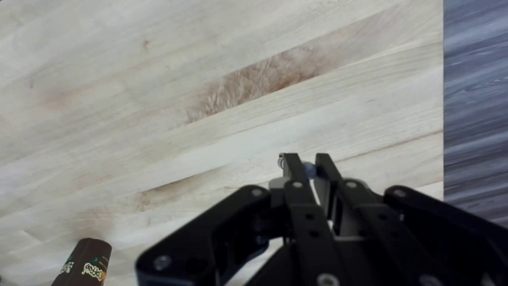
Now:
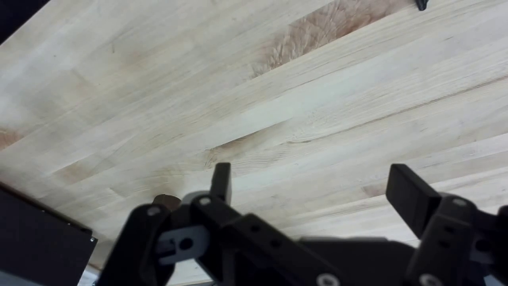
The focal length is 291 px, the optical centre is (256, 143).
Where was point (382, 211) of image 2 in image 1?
hidden
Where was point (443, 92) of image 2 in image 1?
[369, 147]
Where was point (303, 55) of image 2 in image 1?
[238, 105]
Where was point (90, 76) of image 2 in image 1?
[3, 110]
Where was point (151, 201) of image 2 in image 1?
[73, 247]
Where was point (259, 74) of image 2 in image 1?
[194, 120]
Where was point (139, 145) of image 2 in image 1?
[60, 186]
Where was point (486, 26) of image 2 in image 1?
[401, 93]
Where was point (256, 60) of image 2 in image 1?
[191, 106]
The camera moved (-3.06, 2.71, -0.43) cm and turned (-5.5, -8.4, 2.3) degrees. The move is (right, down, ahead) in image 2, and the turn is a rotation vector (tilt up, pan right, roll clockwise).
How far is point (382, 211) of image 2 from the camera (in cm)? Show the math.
In image 1: hidden, so can't triangulate
Depth ~ 59.8 cm
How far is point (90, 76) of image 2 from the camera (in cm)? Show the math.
In image 1: (3, 110)
Lens distortion: small
Corrected for the turn = (3, 110) rotated by (5.5, 8.4, -2.3) degrees = (66, 95)
Shift in x = 66 - 90 = -24 px
Pixels from centre = 66 - 256 = -190 px
Depth = (focal length * move right - pixels from centre * move ahead) / shift = (291 * (-3.06) - (-190) * (-0.43)) / (-24) = (-890.46 - 81.7) / (-24) = -972.16 / (-24) = 40.5 cm
